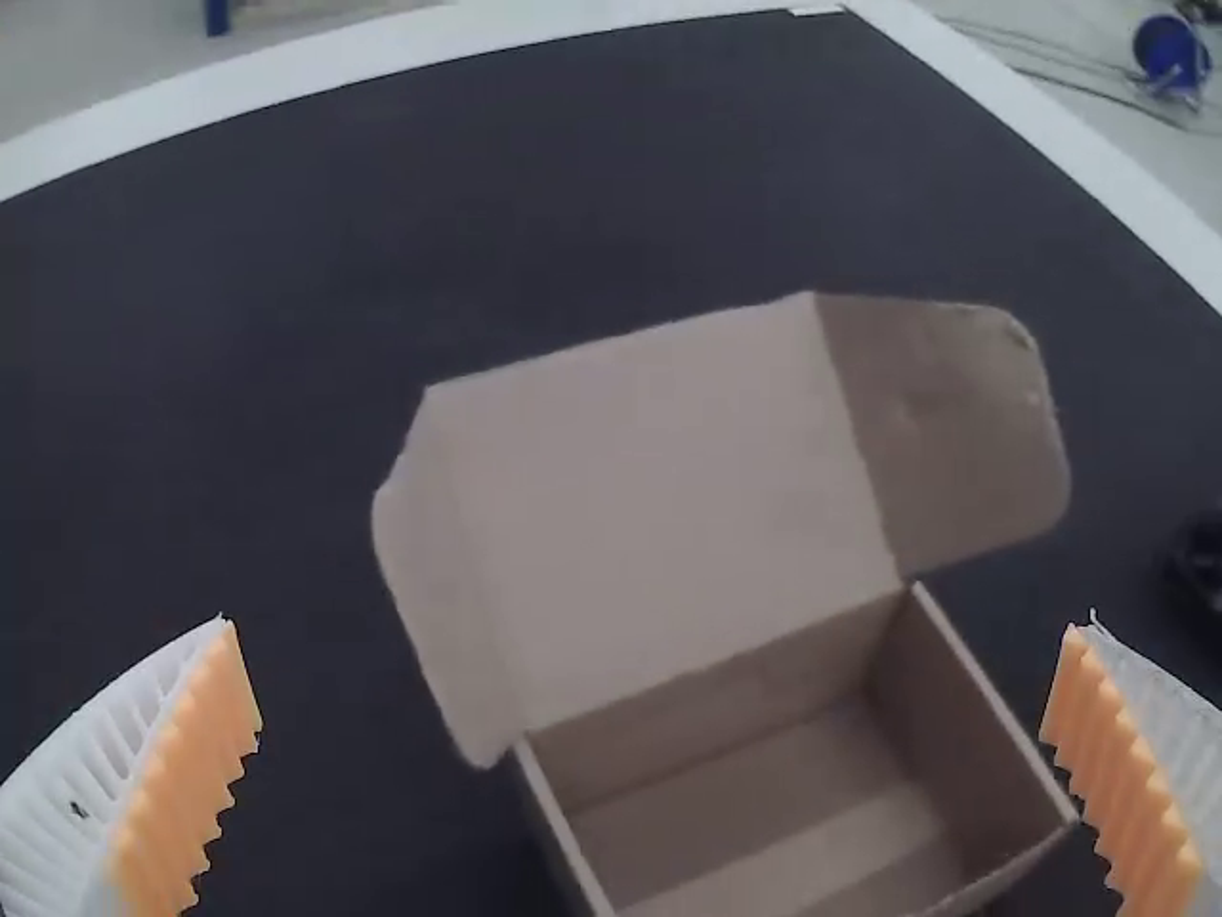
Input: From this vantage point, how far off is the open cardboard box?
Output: 38.2 cm.
